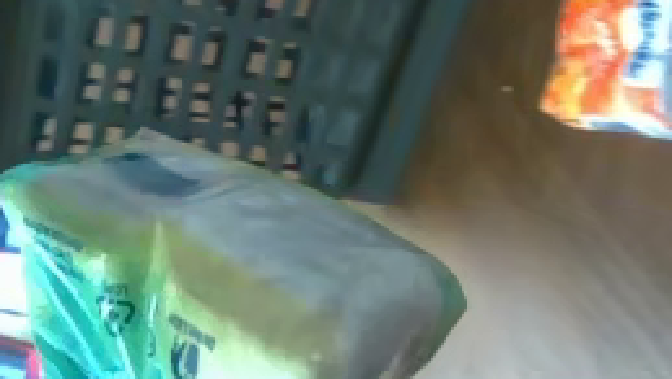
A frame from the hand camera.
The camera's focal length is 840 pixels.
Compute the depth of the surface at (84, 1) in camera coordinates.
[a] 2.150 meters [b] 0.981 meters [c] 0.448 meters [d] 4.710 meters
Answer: c
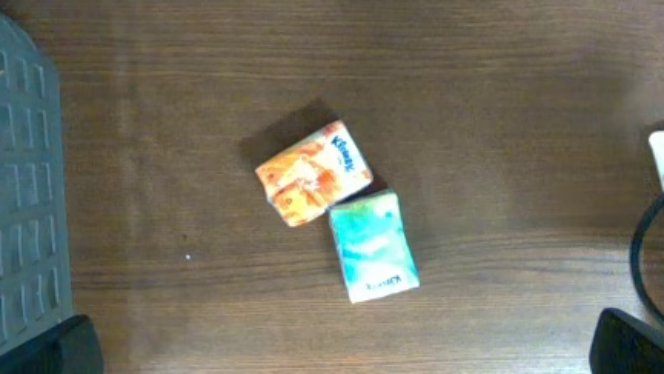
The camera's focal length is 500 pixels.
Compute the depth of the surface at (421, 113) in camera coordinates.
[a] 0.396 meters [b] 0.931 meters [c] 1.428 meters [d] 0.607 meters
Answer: a
